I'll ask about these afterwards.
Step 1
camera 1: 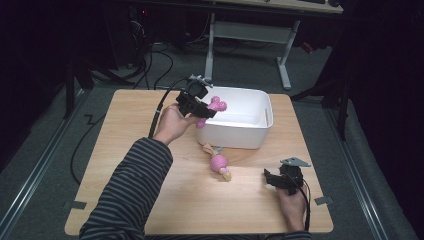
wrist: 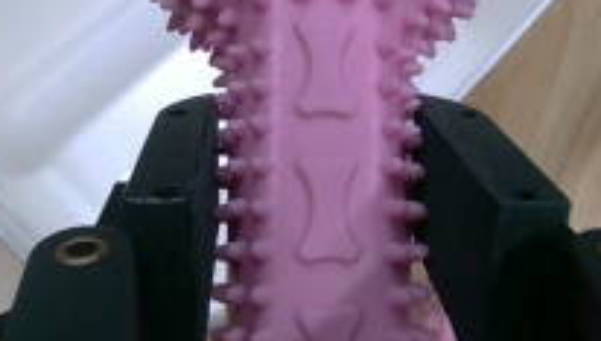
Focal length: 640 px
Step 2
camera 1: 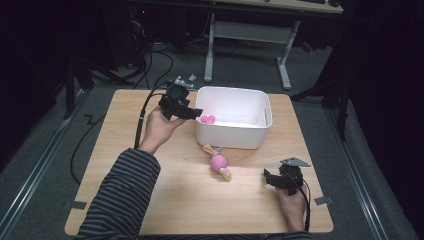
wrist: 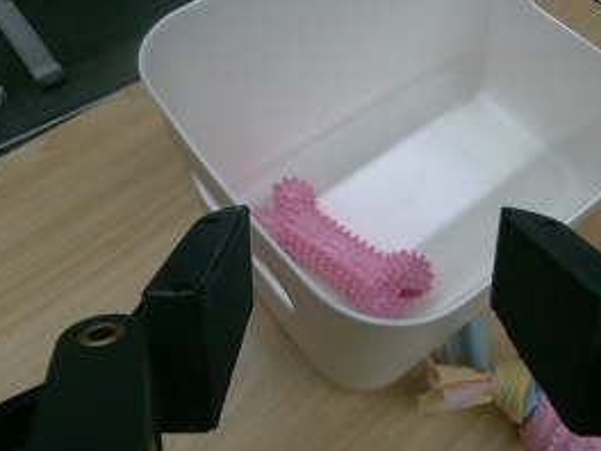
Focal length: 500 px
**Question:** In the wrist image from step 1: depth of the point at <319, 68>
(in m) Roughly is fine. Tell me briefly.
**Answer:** Maybe 0.08 m.

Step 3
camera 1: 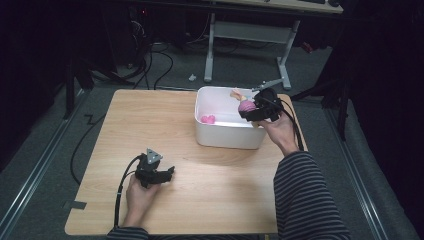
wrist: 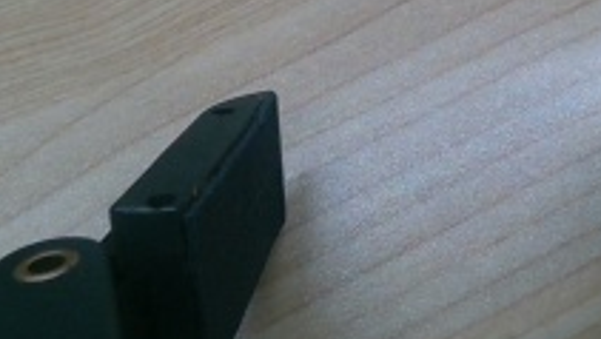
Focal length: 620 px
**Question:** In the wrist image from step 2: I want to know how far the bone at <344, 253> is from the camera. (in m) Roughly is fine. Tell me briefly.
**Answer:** The depth is 0.29 m.

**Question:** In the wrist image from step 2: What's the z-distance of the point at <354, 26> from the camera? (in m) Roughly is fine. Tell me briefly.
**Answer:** It's roughly 0.31 m from the lens.

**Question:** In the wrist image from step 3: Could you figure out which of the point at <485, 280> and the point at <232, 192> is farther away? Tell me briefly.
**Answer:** Looks like the point at <485, 280>.

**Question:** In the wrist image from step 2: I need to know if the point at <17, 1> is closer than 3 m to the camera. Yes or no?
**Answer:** Yes

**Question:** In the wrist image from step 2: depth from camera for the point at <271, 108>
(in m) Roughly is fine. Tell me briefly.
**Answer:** Maybe 0.32 m.

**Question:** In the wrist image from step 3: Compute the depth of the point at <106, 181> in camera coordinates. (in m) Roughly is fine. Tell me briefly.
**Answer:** Estimated at 0.12 m.

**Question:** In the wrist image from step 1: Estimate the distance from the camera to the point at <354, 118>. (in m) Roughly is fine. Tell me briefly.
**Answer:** The depth is 0.08 m.

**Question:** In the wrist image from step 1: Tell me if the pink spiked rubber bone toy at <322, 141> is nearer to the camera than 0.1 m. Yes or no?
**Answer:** Yes

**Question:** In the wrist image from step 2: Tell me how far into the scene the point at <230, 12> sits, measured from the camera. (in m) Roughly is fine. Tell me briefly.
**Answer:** Somewhere near 0.25 m.

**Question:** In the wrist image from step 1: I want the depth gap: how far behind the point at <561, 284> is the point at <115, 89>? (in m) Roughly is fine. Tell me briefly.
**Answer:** Close to 0.25 m.

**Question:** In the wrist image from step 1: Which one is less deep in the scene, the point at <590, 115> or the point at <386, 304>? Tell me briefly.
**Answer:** The point at <386, 304>, it seems.

